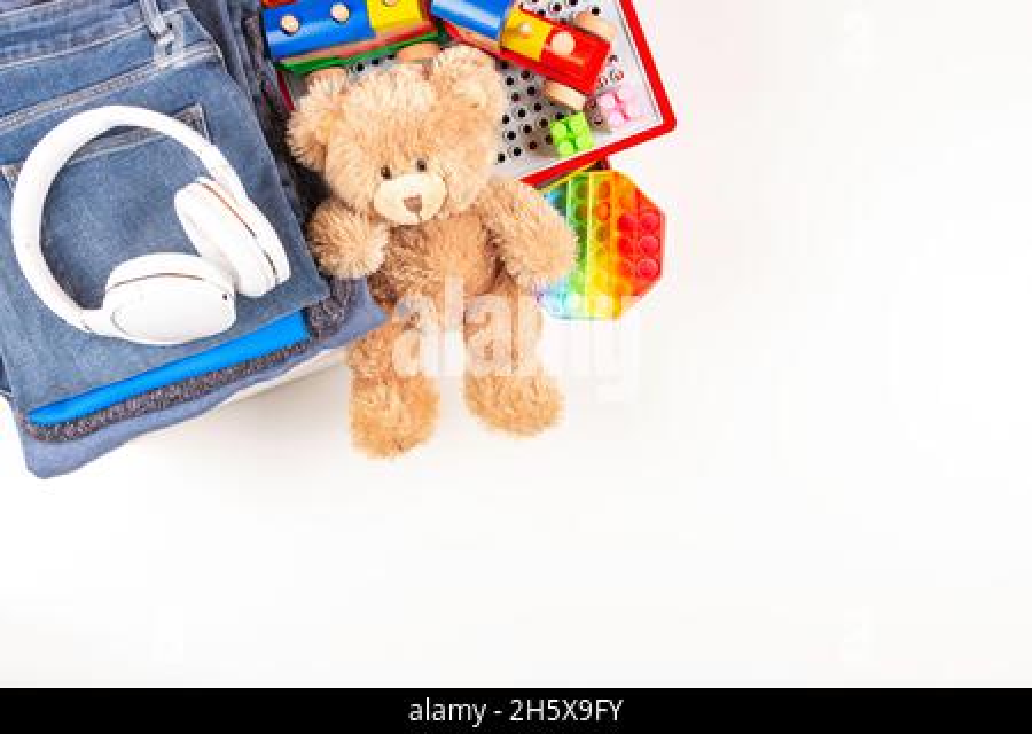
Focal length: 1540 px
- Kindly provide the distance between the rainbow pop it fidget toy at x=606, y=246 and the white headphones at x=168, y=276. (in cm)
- around 43.3 centimeters
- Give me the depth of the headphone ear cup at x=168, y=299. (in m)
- around 1.033 meters
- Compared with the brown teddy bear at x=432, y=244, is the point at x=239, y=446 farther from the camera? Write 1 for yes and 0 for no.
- 1
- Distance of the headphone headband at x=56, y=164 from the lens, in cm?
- around 108.7 centimeters
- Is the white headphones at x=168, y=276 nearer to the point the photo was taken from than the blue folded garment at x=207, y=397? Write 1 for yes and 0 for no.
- 1
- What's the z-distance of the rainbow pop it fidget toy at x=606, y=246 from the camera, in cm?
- around 132.7 centimeters
